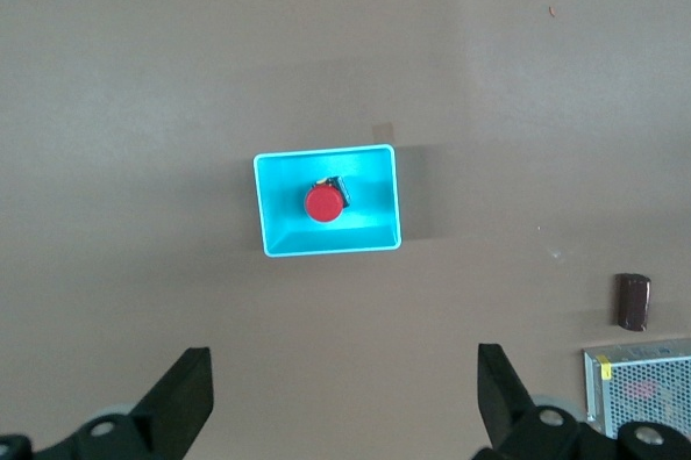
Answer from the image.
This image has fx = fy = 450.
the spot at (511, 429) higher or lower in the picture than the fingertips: lower
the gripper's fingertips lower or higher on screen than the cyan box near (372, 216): lower
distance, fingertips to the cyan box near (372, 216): 378 millimetres
